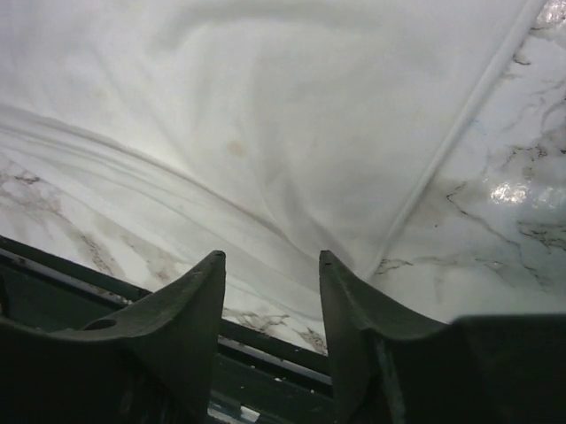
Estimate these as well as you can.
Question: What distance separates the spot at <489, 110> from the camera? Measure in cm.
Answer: 14.0 centimeters

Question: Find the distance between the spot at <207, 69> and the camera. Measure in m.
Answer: 0.181 meters

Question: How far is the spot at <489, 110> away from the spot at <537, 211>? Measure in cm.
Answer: 4.9 centimeters

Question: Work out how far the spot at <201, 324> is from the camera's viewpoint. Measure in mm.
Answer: 102 millimeters

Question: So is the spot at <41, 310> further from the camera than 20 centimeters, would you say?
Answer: yes

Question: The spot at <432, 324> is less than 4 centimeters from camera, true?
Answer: no

